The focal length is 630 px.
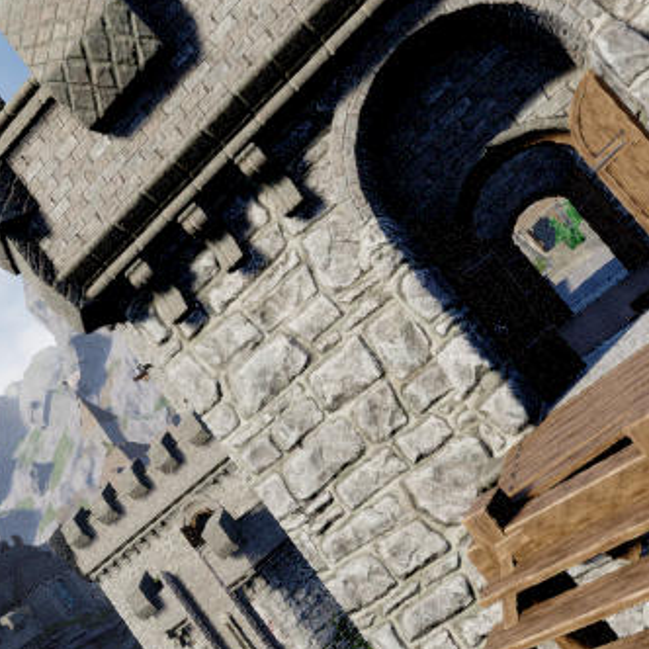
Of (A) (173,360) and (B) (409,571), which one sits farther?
(A) (173,360)

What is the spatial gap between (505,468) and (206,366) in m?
3.97

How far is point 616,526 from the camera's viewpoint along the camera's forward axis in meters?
3.66

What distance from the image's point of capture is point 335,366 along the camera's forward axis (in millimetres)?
7437

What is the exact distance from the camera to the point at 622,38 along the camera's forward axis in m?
5.78

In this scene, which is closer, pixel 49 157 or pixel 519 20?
pixel 519 20

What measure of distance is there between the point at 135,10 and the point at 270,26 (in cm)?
145

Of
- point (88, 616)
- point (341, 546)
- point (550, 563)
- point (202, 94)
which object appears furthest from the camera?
point (88, 616)

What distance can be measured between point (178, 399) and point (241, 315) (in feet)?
155

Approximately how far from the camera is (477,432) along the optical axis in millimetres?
6896

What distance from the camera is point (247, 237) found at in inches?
302

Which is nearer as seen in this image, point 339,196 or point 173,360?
point 339,196

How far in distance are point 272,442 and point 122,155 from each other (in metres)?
3.87

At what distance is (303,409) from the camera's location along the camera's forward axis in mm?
7641

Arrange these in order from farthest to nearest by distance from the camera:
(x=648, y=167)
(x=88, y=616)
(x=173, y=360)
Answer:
(x=88, y=616) → (x=173, y=360) → (x=648, y=167)

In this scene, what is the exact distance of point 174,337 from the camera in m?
8.19

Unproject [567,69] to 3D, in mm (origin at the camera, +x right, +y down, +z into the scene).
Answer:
(2901, -3028, 7145)

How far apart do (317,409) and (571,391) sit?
9.69 ft

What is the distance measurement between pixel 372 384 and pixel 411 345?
0.67 meters

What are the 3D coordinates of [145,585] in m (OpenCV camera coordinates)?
(-10.23, 15.18, 37.76)

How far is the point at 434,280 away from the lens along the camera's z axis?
7121 mm

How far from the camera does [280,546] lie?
35993mm

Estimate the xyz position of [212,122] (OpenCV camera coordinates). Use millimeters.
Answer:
(-1224, -2255, 7093)
